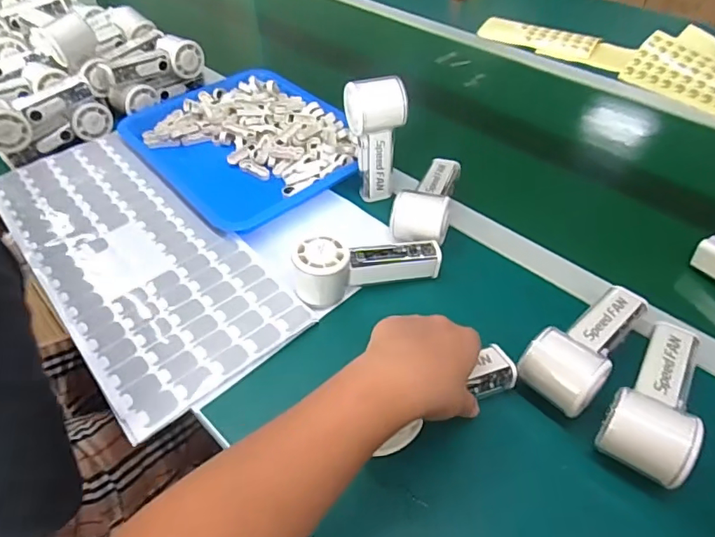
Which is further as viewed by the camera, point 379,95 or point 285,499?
point 379,95

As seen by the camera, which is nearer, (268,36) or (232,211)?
(232,211)

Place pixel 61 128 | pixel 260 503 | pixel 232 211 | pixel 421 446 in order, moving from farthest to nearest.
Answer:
1. pixel 61 128
2. pixel 232 211
3. pixel 421 446
4. pixel 260 503

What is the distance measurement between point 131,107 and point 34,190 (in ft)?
0.604

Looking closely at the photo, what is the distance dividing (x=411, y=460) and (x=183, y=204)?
16.12 inches

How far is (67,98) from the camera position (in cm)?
69.4

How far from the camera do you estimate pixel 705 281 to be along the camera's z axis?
543mm

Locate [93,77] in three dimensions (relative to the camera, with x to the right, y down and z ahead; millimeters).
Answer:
(-383, -276, 731)

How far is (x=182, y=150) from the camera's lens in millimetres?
713

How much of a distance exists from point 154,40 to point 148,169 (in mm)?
243

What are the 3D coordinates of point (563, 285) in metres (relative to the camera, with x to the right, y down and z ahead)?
(0.215, 0.018, 0.529)

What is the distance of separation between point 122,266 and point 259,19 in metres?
0.962

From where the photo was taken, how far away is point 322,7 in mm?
1201

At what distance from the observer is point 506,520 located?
0.397m

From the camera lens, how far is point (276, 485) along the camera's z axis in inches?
11.63

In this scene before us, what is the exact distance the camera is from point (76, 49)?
709 mm

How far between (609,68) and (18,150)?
904 mm

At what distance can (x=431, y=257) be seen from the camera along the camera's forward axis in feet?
1.736

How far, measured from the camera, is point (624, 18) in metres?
0.908

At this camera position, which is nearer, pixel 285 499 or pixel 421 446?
pixel 285 499

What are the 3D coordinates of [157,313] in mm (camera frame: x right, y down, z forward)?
(-203, 46, 512)

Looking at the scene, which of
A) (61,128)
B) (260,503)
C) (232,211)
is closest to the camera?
(260,503)

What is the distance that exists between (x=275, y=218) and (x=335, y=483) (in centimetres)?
36.3
